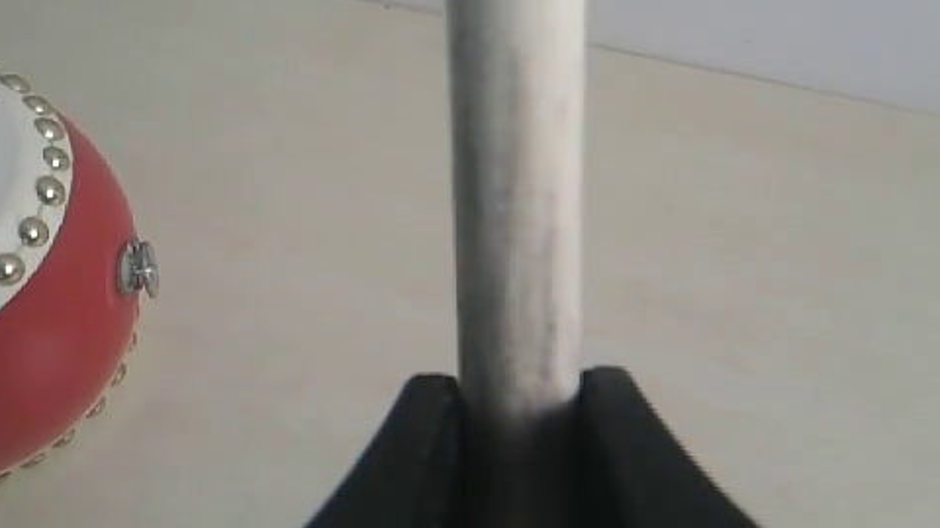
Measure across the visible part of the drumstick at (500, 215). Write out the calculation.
True size ≈ 1.2 cm
Edge pixels: (457, 215), (578, 215)
Apparent size = 578 - 457 = 121 px
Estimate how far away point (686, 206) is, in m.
0.420
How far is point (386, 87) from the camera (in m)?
0.455
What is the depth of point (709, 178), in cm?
43.0
